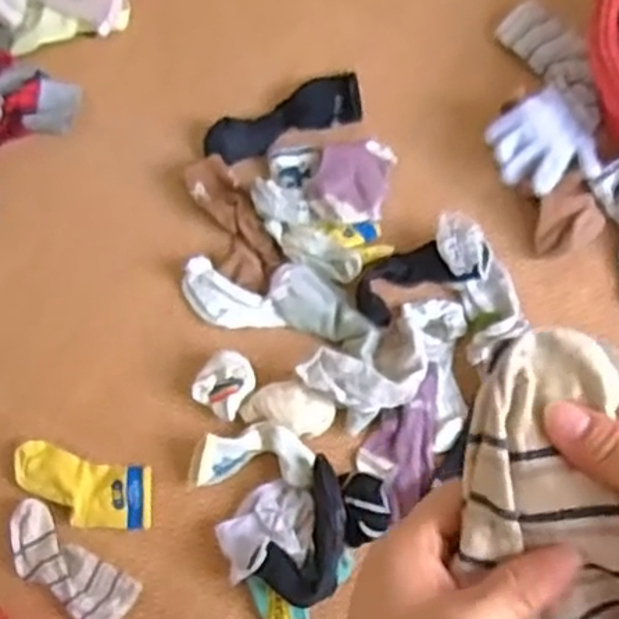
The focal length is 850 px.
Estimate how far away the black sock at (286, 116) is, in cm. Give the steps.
Edge pixels: (202, 148), (360, 93)
Physical size: about 18.6 cm
Apparent size = sqrt((360 - 202)^2 + (148 - 93)^2) = 167 px
Distance from the camera = focal length * physical size / apparent size = 850 * 18.6 / 167 = 94.7 cm
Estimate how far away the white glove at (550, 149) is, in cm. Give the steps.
Edge pixels: (500, 177), (594, 136)
Physical size: about 10.5 cm
Apparent size = sqrt((594 - 500)^2 + (177 - 136)^2) = 103 px
Distance from the camera = focal length * physical size / apparent size = 850 * 10.5 / 103 = 86.7 cm
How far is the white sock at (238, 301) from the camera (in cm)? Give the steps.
Edge pixels: (186, 261), (282, 327)
Physical size: about 12.4 cm
Apparent size = sqrt((282 - 186)^2 + (327 - 261)^2) = 116 px
Distance from the camera = focal length * physical size / apparent size = 850 * 12.4 / 116 = 90.9 cm
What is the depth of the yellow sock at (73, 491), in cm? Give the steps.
Edge pixels: (12, 472), (151, 507)
Physical size: about 14.9 cm
Apparent size = sqrt((151 - 12)^2 + (507 - 472)^2) = 143 px
Distance from the camera = focal length * physical size / apparent size = 850 * 14.9 / 143 = 88.6 cm
